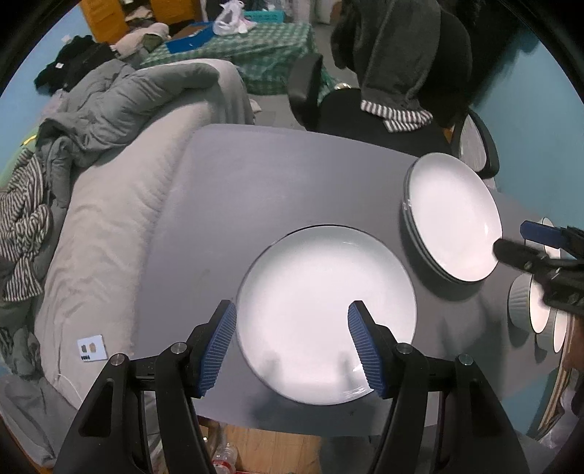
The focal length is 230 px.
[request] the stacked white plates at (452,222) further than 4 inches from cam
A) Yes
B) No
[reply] A
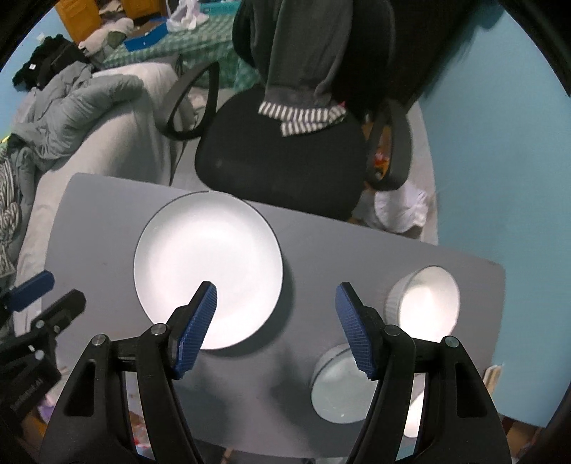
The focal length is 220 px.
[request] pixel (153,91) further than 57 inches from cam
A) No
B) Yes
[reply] A
